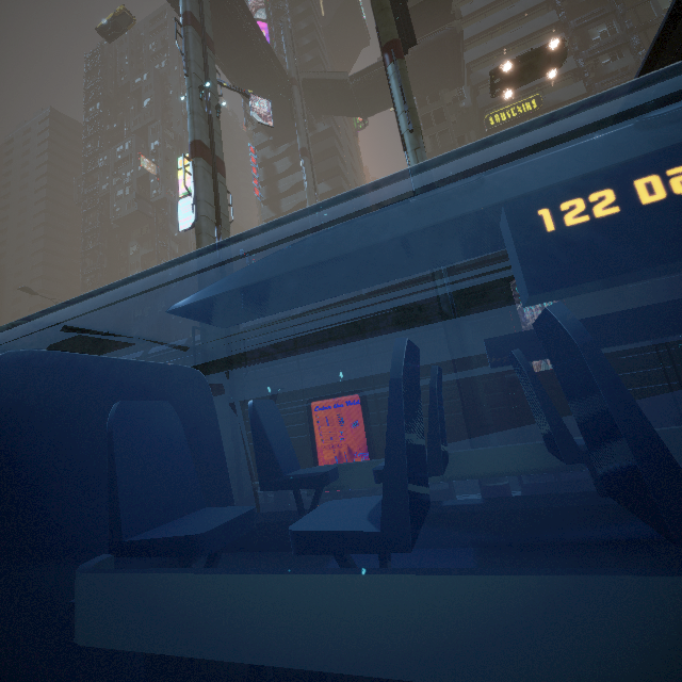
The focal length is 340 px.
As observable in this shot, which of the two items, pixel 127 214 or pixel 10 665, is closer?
pixel 10 665

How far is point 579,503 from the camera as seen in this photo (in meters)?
2.05

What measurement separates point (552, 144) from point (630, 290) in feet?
66.9

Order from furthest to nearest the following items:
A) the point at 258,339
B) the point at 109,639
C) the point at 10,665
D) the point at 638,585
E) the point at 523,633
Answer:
the point at 258,339 → the point at 10,665 → the point at 109,639 → the point at 523,633 → the point at 638,585

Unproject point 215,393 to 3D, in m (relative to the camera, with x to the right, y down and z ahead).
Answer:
(-5.52, 2.32, 15.02)

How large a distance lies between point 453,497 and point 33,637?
43.1 feet

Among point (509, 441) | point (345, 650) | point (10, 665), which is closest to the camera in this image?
point (345, 650)

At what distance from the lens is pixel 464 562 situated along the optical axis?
1.90 m

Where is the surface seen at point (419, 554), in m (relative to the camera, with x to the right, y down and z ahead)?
(0.48, 1.30, 2.08)

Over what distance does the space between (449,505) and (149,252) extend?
66596 mm

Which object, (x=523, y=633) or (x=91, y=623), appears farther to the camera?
(x=91, y=623)

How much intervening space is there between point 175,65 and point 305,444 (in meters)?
74.7

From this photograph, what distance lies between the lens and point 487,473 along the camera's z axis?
9.08ft

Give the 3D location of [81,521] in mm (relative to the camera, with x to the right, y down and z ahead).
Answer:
(-1797, 1251, 2361)

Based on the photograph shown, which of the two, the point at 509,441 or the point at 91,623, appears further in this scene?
the point at 509,441

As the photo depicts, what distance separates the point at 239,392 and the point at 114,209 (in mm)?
59371

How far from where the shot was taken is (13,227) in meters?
74.9

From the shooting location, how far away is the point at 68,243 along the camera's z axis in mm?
74625

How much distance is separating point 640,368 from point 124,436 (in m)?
26.1

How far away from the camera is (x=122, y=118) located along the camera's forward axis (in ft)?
219

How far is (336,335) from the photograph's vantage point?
27.3 m

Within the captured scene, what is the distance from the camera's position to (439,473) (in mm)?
2229

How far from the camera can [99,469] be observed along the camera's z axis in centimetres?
254
